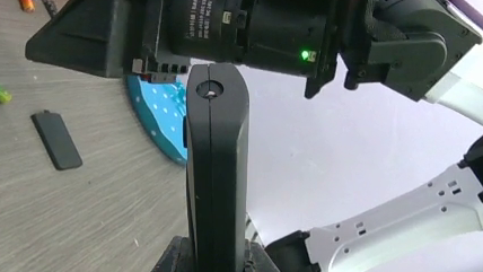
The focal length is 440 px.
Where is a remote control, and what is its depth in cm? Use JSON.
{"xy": [218, 146], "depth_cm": 8.7}
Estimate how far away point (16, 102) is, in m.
0.392
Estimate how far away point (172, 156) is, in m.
0.642
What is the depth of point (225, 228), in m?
0.098
